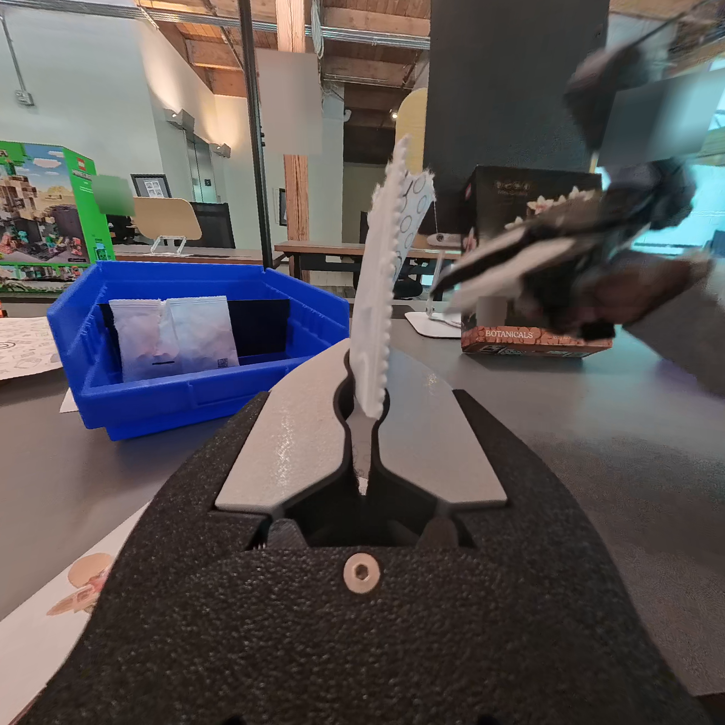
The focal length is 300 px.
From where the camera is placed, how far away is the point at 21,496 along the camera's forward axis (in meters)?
0.190

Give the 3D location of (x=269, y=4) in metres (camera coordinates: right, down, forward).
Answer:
(-1.069, -4.114, 3.494)

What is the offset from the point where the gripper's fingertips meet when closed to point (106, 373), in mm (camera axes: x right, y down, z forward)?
(-221, 18, 118)

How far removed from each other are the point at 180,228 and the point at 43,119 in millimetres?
3965

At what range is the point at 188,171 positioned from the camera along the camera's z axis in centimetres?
471.7

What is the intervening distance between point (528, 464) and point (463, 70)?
2.061ft

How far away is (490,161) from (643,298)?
1.252 feet

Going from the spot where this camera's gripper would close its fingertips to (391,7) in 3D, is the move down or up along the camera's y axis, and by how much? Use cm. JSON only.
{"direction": "up", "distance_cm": 450.9}

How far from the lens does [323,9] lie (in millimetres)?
3865

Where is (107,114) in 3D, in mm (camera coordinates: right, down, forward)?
(-3087, -3000, 3681)

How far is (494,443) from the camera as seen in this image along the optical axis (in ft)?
0.253

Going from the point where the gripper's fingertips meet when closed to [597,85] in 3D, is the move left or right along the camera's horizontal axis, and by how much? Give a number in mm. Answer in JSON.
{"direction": "right", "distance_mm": 136}

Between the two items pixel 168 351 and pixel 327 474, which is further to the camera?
pixel 168 351

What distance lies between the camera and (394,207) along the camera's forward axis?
0.071m

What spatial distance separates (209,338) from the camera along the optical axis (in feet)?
1.074

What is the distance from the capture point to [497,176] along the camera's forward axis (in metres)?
0.438

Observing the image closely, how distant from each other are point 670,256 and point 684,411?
21.7cm

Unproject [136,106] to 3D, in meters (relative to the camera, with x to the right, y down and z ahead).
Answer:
(-2.741, -3.103, 3.690)

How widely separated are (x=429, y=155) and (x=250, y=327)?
0.391 m

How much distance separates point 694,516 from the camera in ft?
0.671

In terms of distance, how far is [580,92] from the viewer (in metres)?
0.186

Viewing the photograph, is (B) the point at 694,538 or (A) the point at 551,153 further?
(A) the point at 551,153

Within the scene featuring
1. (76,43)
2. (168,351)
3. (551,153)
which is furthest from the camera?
(76,43)

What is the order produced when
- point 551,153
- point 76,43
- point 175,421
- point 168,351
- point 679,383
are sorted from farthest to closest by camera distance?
point 76,43 > point 551,153 > point 679,383 > point 168,351 > point 175,421

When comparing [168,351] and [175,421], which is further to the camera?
[168,351]

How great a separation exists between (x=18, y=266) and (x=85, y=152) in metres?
4.861

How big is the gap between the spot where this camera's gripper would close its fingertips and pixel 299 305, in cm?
25.4
